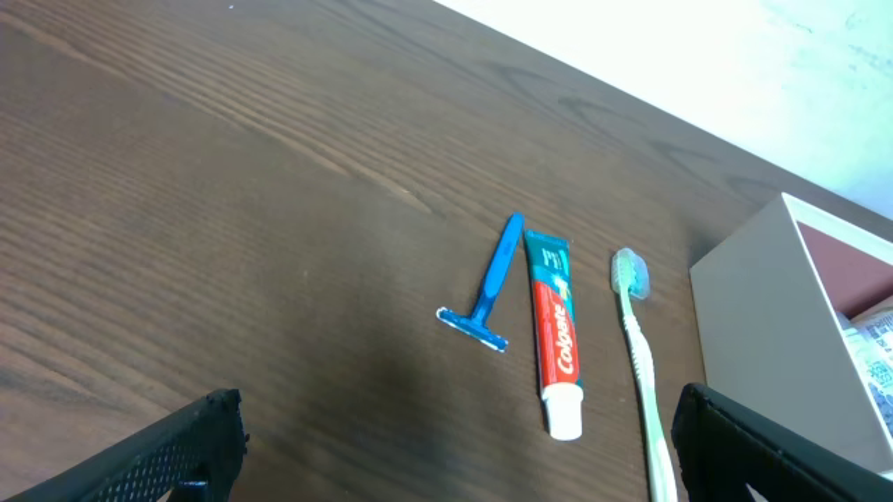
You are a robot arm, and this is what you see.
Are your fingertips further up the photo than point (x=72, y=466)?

Yes.

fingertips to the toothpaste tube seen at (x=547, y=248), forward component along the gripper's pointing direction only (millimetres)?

Approximately 217 millimetres.

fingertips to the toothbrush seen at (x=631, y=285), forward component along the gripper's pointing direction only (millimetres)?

Approximately 209 millimetres.

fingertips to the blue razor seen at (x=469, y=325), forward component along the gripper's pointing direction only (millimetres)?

Approximately 145 millimetres.

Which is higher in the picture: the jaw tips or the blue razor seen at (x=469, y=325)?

The blue razor seen at (x=469, y=325) is higher in the picture.

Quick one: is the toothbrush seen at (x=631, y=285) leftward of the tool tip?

No.

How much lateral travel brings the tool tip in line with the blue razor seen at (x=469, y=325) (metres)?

For the blue razor seen at (x=469, y=325): 0.012 metres to the right.

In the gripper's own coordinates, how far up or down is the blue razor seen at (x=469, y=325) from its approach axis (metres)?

The TCP, moving up or down in gripper coordinates to center on the blue razor seen at (x=469, y=325), needs to go 0.081 metres down.

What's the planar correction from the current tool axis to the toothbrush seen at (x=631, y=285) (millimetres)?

To center the toothbrush seen at (x=631, y=285) on the tool axis, the gripper moves 130 millimetres to the right and 91 millimetres down.

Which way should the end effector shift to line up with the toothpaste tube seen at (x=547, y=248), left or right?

Pretty sure it's right.

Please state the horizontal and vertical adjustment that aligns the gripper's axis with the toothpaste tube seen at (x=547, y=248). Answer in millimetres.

To line the gripper up with the toothpaste tube seen at (x=547, y=248) in its own frame, it should move 69 millimetres to the right and 66 millimetres down.

